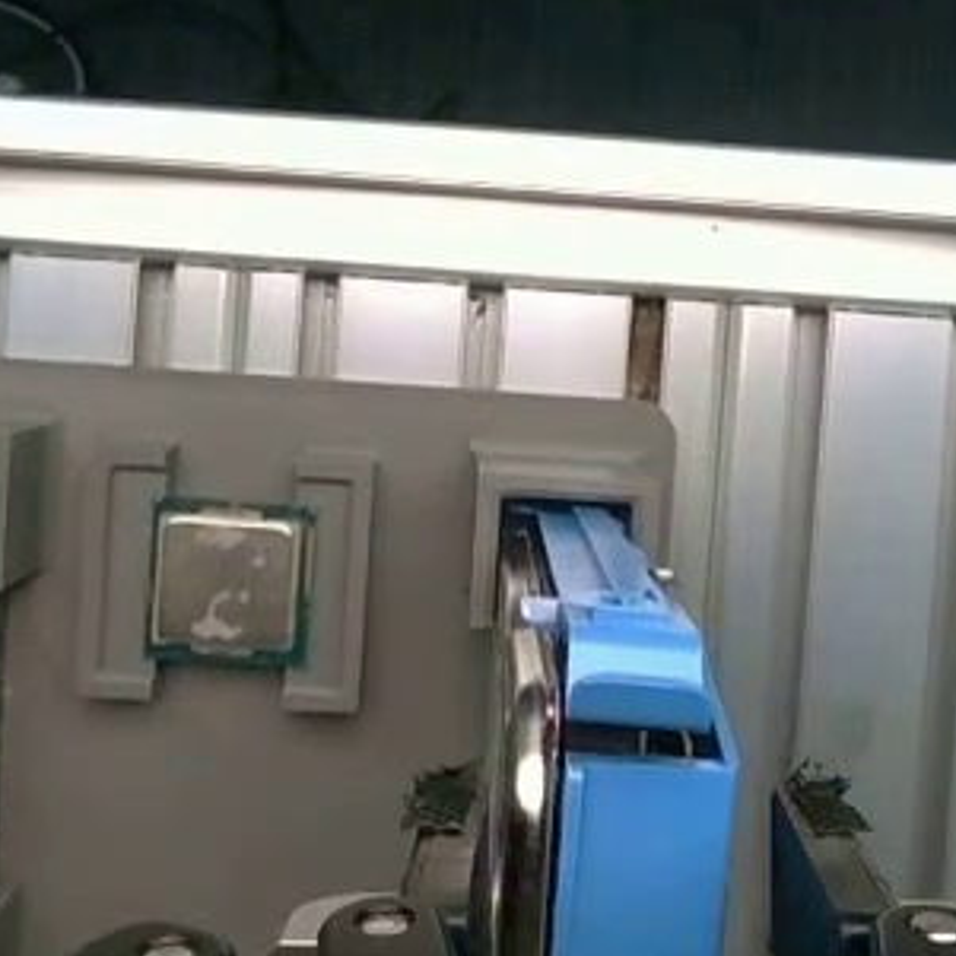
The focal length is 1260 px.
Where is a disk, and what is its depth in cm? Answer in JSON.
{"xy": [639, 786], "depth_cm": 14.8}
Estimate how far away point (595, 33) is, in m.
1.125
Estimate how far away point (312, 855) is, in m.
0.296
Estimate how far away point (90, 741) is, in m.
0.295
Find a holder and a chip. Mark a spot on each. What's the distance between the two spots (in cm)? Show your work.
Holder: at (141, 833), depth ≈ 29.5 cm
Chip: at (227, 585), depth ≈ 28.4 cm
Difference in the image plane ≈ 6.5 cm
Depth difference = 29.5 − 28.4 = 1.1 cm
Straight-line distance = √(difference in the image plane² + depth difference²) = √(6.5² + 1.1²) = 6.6 cm
